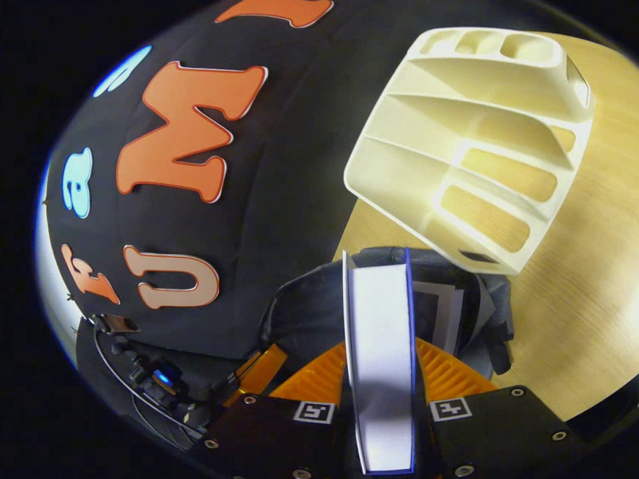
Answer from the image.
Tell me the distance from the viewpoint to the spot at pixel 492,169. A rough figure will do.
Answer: Maybe 27 centimeters.
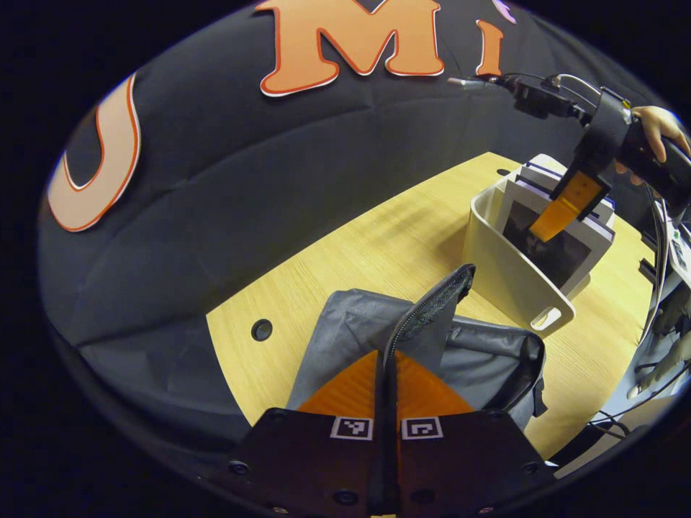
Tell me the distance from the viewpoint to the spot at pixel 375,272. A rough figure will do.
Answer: Maybe 49 centimeters.
